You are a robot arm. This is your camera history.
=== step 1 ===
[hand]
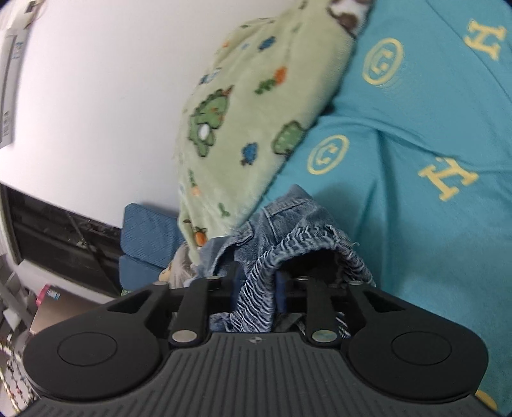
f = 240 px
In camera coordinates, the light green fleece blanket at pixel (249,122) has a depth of 45.5 centimeters.
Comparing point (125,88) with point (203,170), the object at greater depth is point (125,88).
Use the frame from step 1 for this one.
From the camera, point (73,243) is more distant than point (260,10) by 61.0 centimeters.
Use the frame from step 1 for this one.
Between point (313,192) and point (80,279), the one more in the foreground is point (313,192).
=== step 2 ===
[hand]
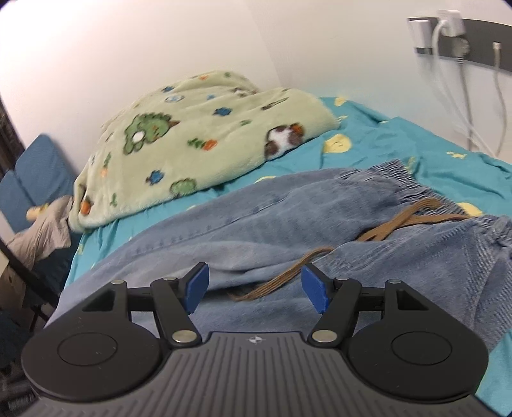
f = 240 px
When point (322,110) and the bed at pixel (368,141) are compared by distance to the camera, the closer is the bed at pixel (368,141).
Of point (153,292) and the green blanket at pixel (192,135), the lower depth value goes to point (153,292).
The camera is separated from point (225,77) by 95.1 centimeters.
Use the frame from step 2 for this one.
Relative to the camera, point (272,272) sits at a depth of 24.5 centimeters.
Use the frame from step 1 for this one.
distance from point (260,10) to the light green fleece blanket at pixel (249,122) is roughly 78.4 centimeters
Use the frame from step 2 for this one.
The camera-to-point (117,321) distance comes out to 5.6 centimeters.
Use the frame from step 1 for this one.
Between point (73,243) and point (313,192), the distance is 183.8 centimeters.
